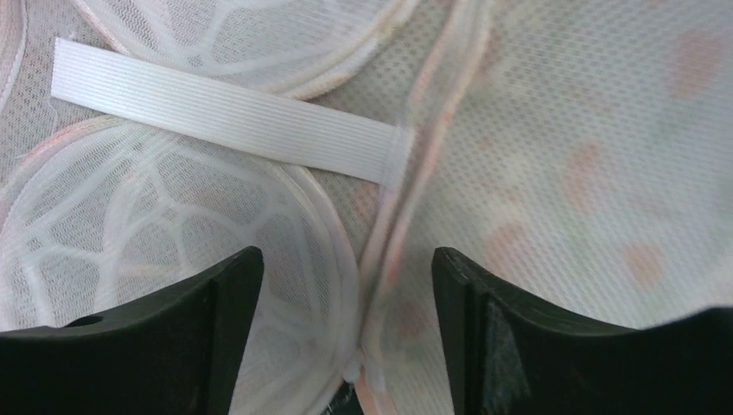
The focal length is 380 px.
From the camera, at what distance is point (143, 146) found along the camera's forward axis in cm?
15.4

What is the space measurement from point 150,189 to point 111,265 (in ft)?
0.14

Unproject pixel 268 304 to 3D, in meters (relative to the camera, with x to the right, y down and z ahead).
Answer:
(-0.043, 0.041, 0.164)

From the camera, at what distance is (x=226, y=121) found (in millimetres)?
145

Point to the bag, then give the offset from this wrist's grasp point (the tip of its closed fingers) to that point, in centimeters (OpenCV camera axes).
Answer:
(588, 147), offset (10.0, -4.4, 0.5)

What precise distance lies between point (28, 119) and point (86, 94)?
30 millimetres

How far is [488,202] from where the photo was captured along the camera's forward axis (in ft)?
0.53

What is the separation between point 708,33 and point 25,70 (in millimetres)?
269

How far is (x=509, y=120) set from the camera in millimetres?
154

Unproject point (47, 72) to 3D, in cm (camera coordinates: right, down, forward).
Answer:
(-12.9, -5.6, 15.0)

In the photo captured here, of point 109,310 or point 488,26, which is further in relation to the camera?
point 488,26

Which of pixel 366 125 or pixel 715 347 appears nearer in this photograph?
pixel 715 347

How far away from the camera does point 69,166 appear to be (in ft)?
0.52

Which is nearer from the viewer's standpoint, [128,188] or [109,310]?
[109,310]

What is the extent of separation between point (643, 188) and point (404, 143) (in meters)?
0.10

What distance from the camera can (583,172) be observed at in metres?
0.16

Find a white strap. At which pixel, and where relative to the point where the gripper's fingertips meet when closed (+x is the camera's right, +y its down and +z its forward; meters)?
[225,113], offset (-0.047, -0.055, -0.005)

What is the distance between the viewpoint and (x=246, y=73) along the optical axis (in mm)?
145

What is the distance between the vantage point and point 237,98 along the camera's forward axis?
14.3 cm
